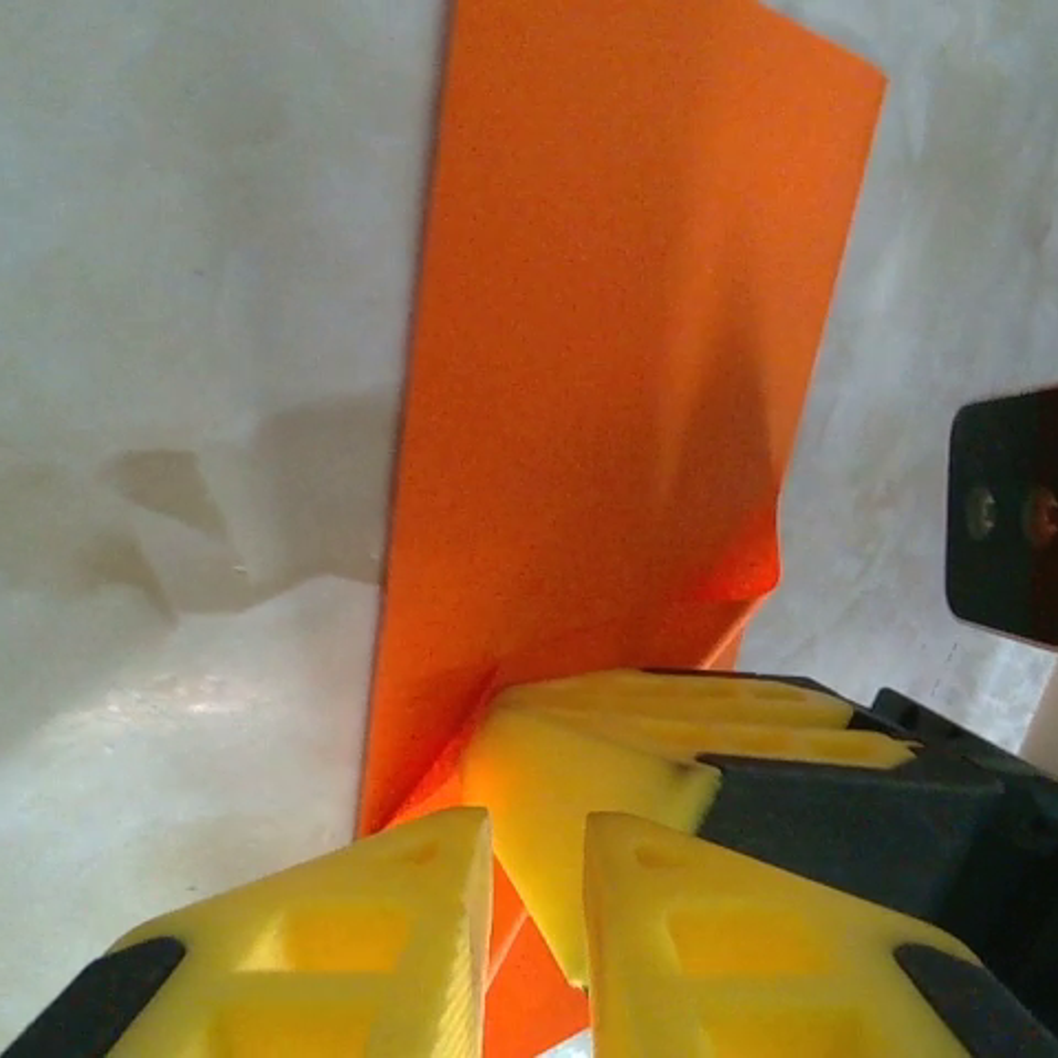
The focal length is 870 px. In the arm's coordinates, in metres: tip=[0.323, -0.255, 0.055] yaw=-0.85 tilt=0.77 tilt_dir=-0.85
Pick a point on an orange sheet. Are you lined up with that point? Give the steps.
Orange sheet: pixel (651, 159)
Where the gripper would land, going straight down: (335, 691)
Gap right in the image ≈ 0.059 m
Gap up in the image ≈ 0.067 m
Image right, in the arm's axes = (cos(yaw), sin(yaw)) = (cos(-0.85), sin(-0.85)) = (0.660, -0.751)
Image up, in the arm's axes = (-sin(yaw), cos(yaw)) = (0.751, 0.660)
Move = gap right * image right + gap up * image up = 0.059 * (0.660, -0.751) + 0.067 * (0.751, 0.660) = (0.089, 0.000) m
Target = tip + move = (0.323, -0.255) + (0.089, 0.000) = (0.412, -0.255) m
Length of the move = sqrt(0.089^2 + 0.000^2) = 0.089 m
Lined up (within 0.02 m)? 0.089 >= 0.02, so no
